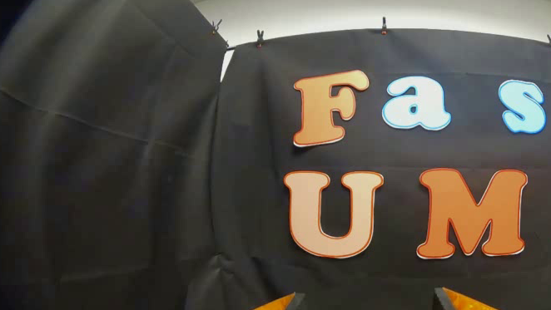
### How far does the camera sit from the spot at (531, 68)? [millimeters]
It's about 640 mm away.

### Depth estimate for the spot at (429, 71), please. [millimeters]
About 824 mm.

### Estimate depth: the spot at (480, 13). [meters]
Around 1.452 m.

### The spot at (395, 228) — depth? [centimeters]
The depth is 69.0 cm.

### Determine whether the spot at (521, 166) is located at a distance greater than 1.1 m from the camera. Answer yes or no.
No.

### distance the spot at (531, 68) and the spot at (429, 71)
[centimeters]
Around 46.5 cm.

